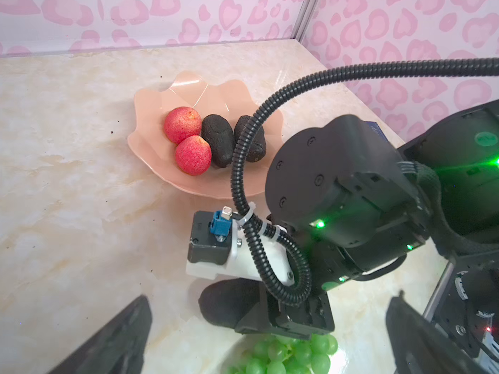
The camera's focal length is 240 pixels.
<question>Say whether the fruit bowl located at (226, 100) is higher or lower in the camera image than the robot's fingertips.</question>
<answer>Higher.</answer>
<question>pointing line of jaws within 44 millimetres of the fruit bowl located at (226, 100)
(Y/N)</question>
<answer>N.</answer>
